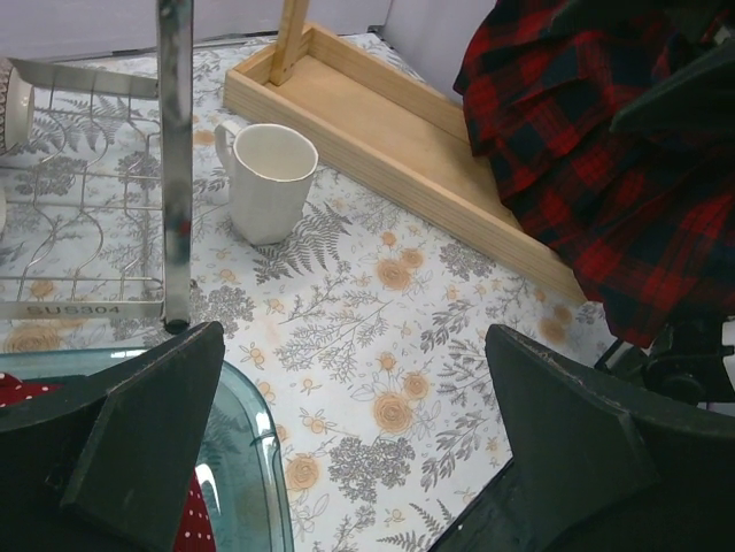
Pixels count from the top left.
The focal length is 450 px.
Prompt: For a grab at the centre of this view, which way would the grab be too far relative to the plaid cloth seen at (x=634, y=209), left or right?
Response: left

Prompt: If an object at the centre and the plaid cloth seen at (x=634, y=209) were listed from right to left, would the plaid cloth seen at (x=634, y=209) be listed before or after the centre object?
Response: before

